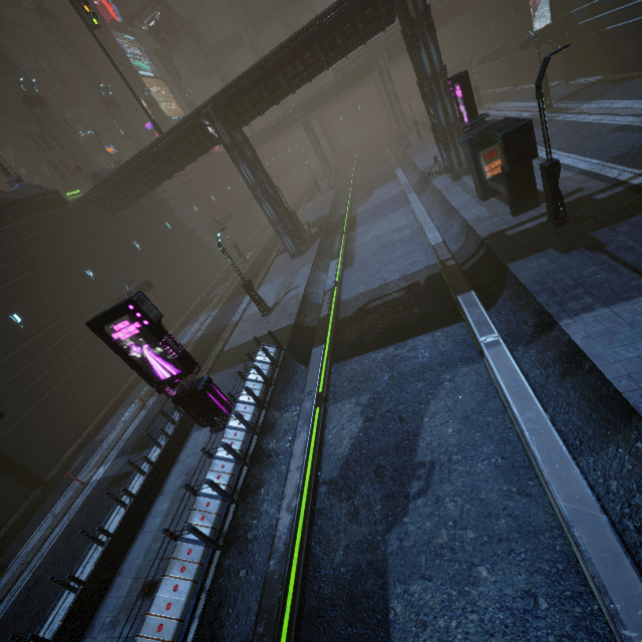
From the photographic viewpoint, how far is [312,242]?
1133 inches

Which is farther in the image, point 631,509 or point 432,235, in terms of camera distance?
point 432,235

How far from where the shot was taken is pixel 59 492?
15359 mm

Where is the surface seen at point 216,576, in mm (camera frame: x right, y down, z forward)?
(-2653, 6462, 8125)

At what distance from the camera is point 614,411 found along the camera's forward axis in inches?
273

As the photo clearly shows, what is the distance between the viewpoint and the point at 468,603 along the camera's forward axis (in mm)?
6215

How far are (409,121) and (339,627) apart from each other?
77.1 metres

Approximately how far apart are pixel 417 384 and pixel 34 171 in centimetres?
4576

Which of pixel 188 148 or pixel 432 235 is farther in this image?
pixel 188 148

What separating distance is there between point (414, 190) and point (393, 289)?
16901 mm

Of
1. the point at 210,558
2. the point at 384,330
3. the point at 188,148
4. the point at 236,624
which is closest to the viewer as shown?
the point at 236,624

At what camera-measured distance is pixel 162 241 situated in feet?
105

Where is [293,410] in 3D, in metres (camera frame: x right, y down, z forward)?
(-1.11, 3.61, 12.91)

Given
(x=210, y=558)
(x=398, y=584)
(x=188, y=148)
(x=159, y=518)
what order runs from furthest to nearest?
(x=188, y=148) → (x=159, y=518) → (x=210, y=558) → (x=398, y=584)

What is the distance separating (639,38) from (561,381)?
28.2 meters

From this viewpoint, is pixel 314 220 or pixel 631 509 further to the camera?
pixel 314 220

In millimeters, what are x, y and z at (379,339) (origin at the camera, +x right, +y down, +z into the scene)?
(2618, 828, 14320)

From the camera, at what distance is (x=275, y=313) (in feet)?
64.9

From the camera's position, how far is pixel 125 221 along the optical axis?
28469 mm

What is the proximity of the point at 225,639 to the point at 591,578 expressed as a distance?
765cm

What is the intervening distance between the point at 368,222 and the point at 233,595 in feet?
88.9

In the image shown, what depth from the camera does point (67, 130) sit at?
31.6 metres

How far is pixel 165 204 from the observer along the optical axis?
34.3 m
